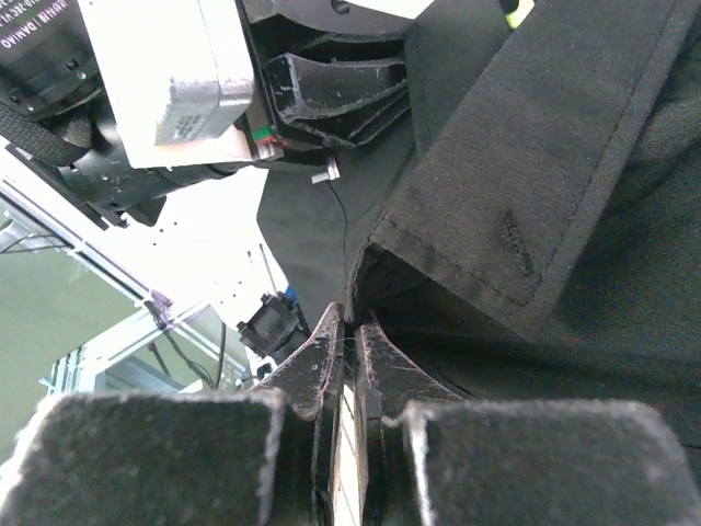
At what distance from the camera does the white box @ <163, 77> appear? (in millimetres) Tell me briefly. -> The white box @ <163, 77> has a depth from the camera of 97 millimetres.
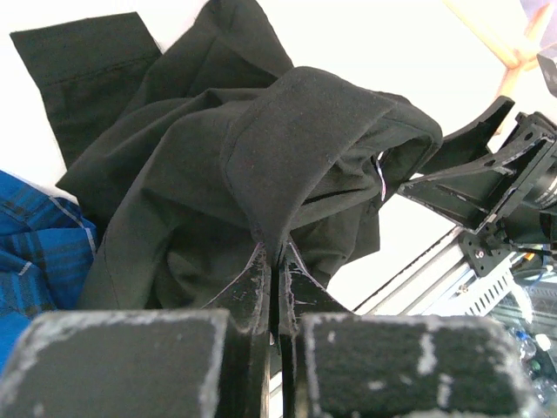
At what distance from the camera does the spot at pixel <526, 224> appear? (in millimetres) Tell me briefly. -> The spot at pixel <526, 224> has a depth from the camera of 452 millimetres.
